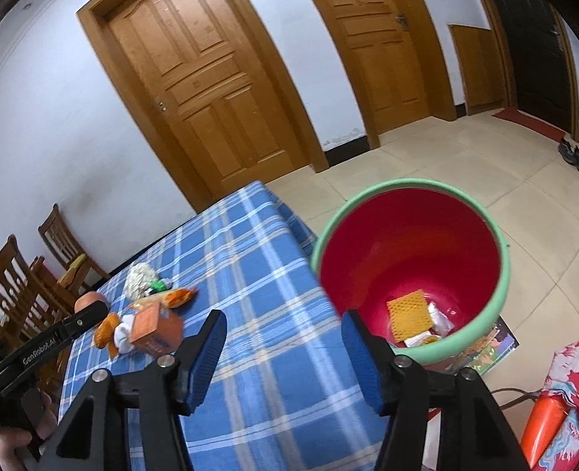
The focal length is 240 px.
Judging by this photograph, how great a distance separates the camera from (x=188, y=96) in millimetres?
1383

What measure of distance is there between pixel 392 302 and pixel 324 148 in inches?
54.09

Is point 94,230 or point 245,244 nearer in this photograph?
point 245,244

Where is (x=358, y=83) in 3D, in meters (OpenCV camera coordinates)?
(0.469, -1.032, 1.359)

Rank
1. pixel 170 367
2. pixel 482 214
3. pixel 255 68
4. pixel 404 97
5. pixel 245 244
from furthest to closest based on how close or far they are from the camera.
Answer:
pixel 404 97, pixel 255 68, pixel 245 244, pixel 482 214, pixel 170 367

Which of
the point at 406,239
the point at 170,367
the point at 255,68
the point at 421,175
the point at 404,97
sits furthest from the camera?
the point at 404,97

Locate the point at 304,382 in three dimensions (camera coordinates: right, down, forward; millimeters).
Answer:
(12, 112, 162)

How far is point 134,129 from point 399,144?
1.812 meters

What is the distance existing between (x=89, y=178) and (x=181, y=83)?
921 mm

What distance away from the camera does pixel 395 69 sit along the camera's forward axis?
1.514 metres

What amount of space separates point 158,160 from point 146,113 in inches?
13.16

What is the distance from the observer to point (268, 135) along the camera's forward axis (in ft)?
5.472

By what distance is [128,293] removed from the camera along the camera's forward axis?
317mm

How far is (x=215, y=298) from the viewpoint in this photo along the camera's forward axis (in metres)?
0.274

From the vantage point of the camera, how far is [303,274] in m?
0.247

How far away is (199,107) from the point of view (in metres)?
1.446

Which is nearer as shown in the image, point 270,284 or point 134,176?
point 270,284

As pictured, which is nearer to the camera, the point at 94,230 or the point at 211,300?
the point at 211,300

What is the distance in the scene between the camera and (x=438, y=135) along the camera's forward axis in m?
1.491

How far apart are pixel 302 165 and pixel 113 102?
145.6 centimetres

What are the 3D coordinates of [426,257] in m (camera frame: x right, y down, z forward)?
(0.241, 0.035, 0.378)

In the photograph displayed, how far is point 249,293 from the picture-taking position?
258 mm

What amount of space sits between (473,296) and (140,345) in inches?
18.33
